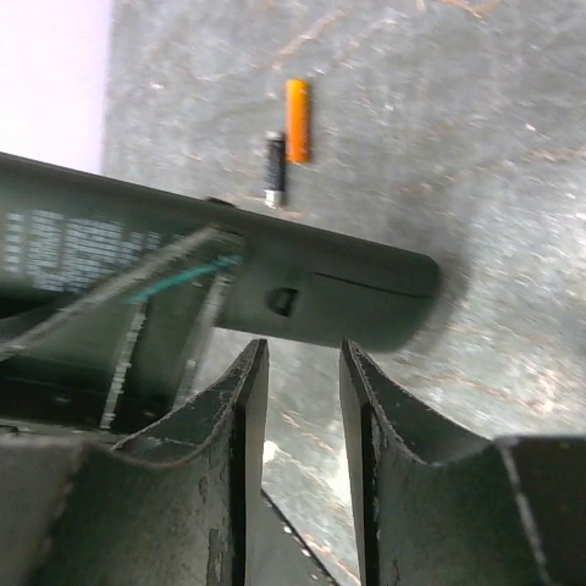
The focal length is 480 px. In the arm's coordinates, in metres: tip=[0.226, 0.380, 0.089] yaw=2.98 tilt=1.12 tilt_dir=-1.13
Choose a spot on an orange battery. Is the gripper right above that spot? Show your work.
Orange battery: at (296, 86)
Spot straight below the gripper: (447, 329)
Error right in the image ≈ -0.085 m
Error up in the image ≈ 0.123 m
Image right, in the arm's axes = (cos(yaw), sin(yaw)) = (cos(2.98), sin(2.98)) = (-0.987, 0.161)
Image up, in the arm's axes = (-sin(yaw), cos(yaw)) = (-0.161, -0.987)
Move = error right × image right + error up × image up = -0.085 × (-0.987, 0.161) + 0.123 × (-0.161, -0.987) = (0.064, -0.135) m
New position = tip + move = (0.226, 0.380) + (0.064, -0.135) = (0.290, 0.245) m
Distance to move = √(0.064² + (-0.135)²) = 0.149 m
Lined up (within 0.02 m)? 0.149 ≥ 0.02, so no
